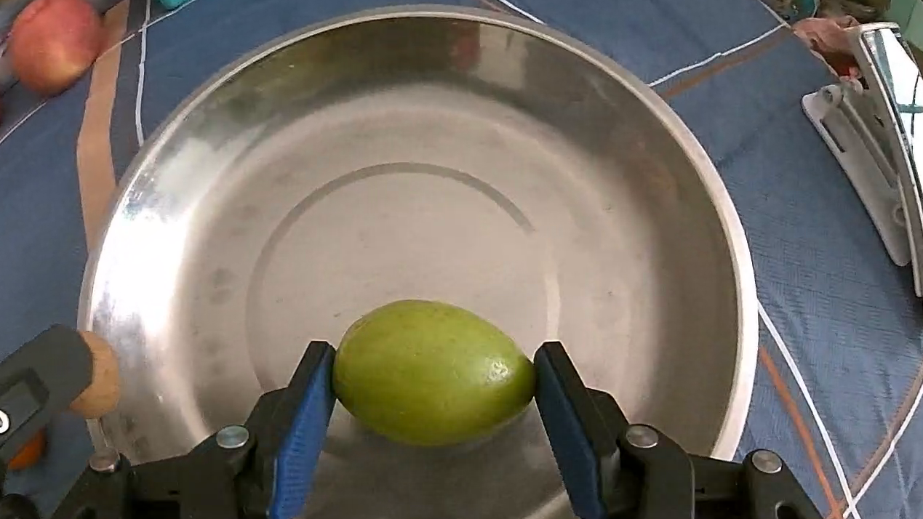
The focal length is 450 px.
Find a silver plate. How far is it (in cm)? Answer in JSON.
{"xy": [471, 159], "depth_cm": 17.4}
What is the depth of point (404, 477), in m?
0.129
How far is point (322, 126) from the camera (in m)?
0.183
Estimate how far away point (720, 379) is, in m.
0.108
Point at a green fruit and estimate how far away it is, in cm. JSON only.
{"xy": [423, 372], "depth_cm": 10.0}
